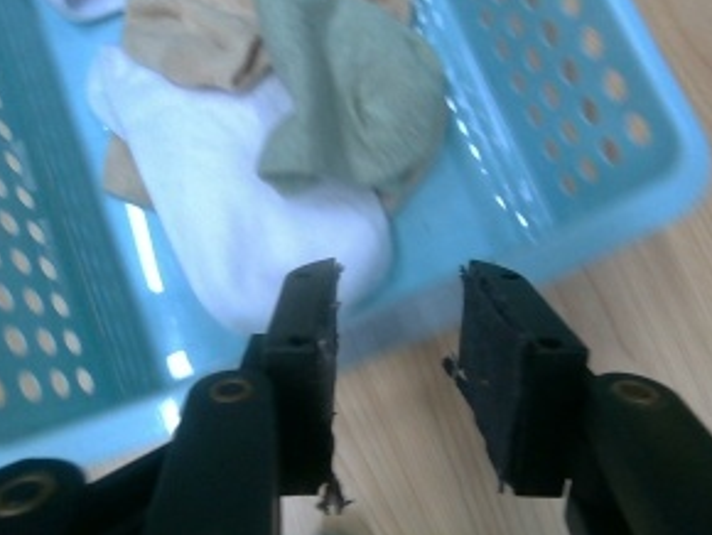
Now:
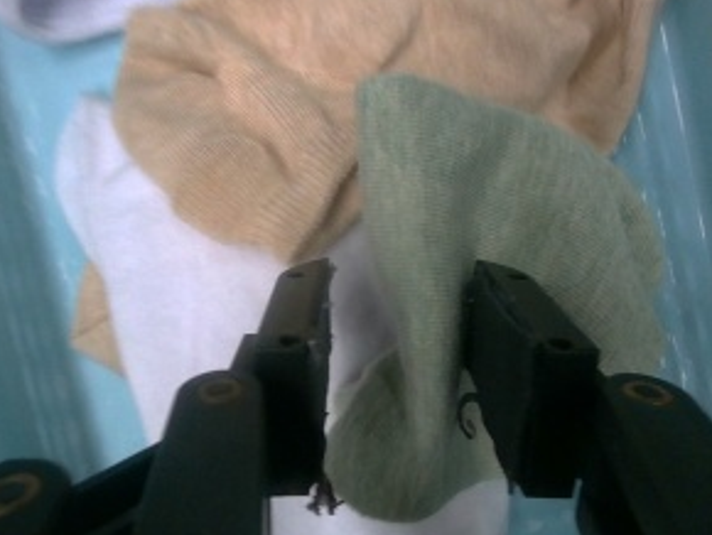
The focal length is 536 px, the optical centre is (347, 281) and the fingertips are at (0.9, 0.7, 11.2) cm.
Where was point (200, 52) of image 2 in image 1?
[169, 4]
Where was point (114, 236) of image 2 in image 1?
[127, 105]
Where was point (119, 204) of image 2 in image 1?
[128, 88]
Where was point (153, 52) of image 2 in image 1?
[143, 10]
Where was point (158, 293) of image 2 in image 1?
[158, 132]
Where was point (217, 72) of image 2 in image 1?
[180, 15]
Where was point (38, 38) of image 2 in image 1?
[72, 17]
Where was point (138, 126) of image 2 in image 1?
[139, 41]
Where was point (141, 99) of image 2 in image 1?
[139, 29]
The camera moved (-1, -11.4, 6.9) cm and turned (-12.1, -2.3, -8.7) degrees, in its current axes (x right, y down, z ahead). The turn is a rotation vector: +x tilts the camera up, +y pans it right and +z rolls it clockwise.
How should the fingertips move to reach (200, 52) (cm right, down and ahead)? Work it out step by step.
Match in image 1: (169, 4)
Lens distortion: small
Without the rotation = (169, 4) rotated by (12.1, 2.3, 8.7) degrees = (226, -182)
Parallax in y = -182 - 52 = -234 px
Pixels from centre = -182 - 281 = -463 px
Depth = (focal length * move down - pixels from centre * move ahead) / parallax = (536 * (-11.4) - (-463) * 6.9) / (-234) = (-6110.4 - (-3194.7)) / (-234) = -2915.7 / (-234) = 12.5 cm
Right of the camera = (x - centre x) * depth / focal length = (200 - 347) * 12.5 / 536 = -3.4 cm
Down from the camera = (y - centre y) * depth / focal length = (52 - 281) * 12.5 / 536 = -5.3 cm
From the fingertips = (right, down, depth) - fingertips = (-3.4, -5.3, 12.5) - (0.9, 0.7, 11.2) = (-4.3, -6.0, 1.3) cm
Between the fingers? no
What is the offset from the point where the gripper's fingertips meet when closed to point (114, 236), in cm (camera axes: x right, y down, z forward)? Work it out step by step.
Match in image 1: (127, 105)
Lens distortion: small
Without the rotation = (127, 105) rotated by (12.1, 2.3, 8.7) degrees = (171, -62)
Parallax in y = -62 - 236 = -298 px
Pixels from centre = -62 - 281 = -343 px
Depth = (focal length * move down - pixels from centre * move ahead) / parallax = (536 * (-11.4) - (-343) * 6.9) / (-298) = (-6110.4 - (-2366.7)) / (-298) = -3743.7 / (-298) = 12.6 cm
Right of the camera = (x - centre x) * depth / focal length = (114 - 347) * 12.6 / 536 = -5.5 cm
Down from the camera = (y - centre y) * depth / focal length = (236 - 281) * 12.6 / 536 = -1.1 cm
From the fingertips = (right, down, depth) - fingertips = (-5.5, -1.1, 12.6) - (0.9, 0.7, 11.2) = (-6.4, -1.8, 1.4) cm
Between the fingers? no
